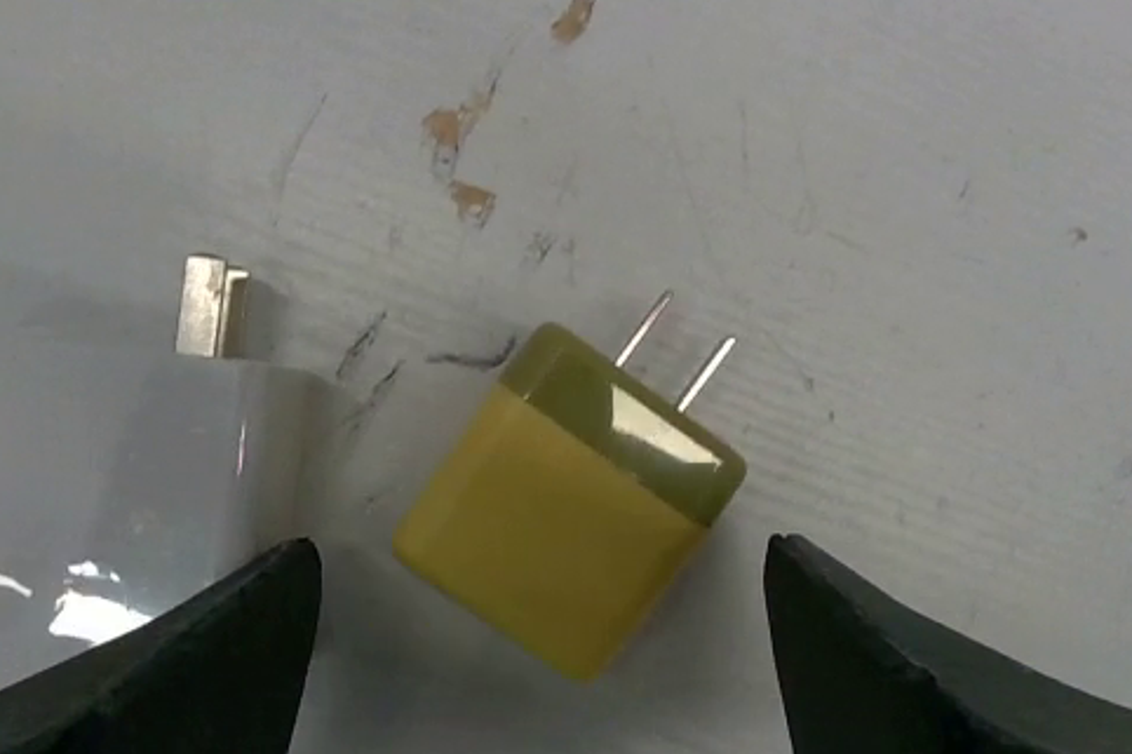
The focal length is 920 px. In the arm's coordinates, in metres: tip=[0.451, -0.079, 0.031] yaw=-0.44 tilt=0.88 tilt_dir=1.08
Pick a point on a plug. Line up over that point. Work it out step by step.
Plug: at (76, 485)
Going straight down, the gripper lands at: (544, 555)
Error right in the picture ≈ -0.073 m
Error up in the picture ≈ 0.011 m
Picture right, in the arm's axes = (cos(yaw), sin(yaw)) = (cos(-0.44), sin(-0.44)) = (0.905, -0.426)
Picture up, in the arm's axes = (-sin(yaw), cos(yaw)) = (0.426, 0.905)
Move = error right × picture right + error up × picture up = -0.073 × (0.905, -0.426) + 0.011 × (0.426, 0.905) = (-0.061, 0.041) m
New position = tip + move = (0.451, -0.079) + (-0.061, 0.041) = (0.390, -0.038) m
Length of the move = √((-0.061)² + 0.041²) = 0.073 m
Lined up to begin with (within 0.02 m)? 0.073 ≥ 0.02, so no
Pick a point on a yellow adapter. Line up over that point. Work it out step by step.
Yellow adapter: at (583, 489)
Going straight down, the gripper lands at: (544, 555)
Error right in the picture ≈ 0.006 m
Error up in the picture ≈ 0.011 m
Picture right, in the arm's axes = (cos(yaw), sin(yaw)) = (cos(-0.44), sin(-0.44)) = (0.905, -0.426)
Picture up, in the arm's axes = (-sin(yaw), cos(yaw)) = (0.426, 0.905)
Move = error right × picture right + error up × picture up = 0.006 × (0.905, -0.426) + 0.011 × (0.426, 0.905) = (0.010, 0.007) m
New position = tip + move = (0.451, -0.079) + (0.010, 0.007) = (0.461, -0.072) m
Length of the move = √(0.010² + 0.007²) = 0.012 m
Lined up to begin with (within 0.02 m)? 0.012 < 0.02, so yes
